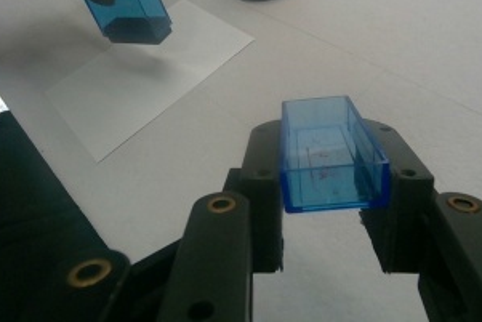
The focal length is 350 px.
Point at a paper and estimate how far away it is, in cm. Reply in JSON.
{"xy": [114, 95], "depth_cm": 27.0}
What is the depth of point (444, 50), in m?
0.240
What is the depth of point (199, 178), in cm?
21.4
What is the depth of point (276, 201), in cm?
7.7
